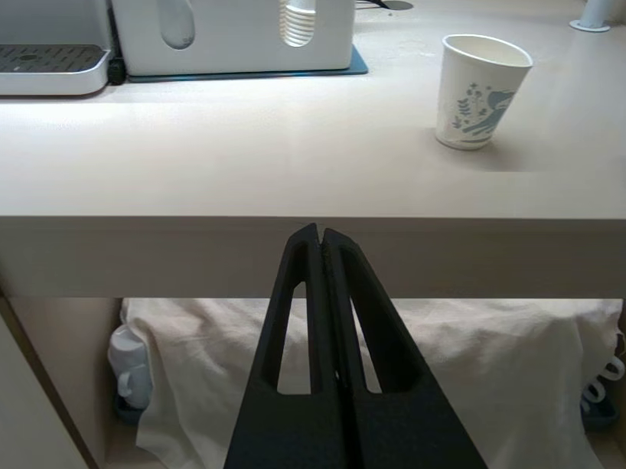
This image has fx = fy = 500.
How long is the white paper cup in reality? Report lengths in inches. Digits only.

4.0

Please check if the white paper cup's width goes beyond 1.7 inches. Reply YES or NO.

YES.

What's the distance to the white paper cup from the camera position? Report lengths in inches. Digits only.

17.3

